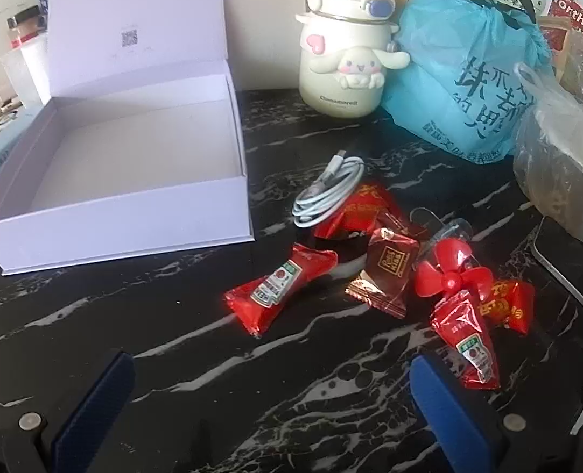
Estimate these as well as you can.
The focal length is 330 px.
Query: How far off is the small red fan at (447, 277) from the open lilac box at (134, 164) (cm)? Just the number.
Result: 28.7
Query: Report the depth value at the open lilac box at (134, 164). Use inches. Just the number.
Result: 11.5
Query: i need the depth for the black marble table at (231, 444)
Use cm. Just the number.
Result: 15.1
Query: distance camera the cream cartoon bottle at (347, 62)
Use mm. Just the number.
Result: 280
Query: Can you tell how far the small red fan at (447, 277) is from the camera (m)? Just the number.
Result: 0.197
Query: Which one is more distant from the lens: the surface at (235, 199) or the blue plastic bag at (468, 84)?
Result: blue plastic bag at (468, 84)
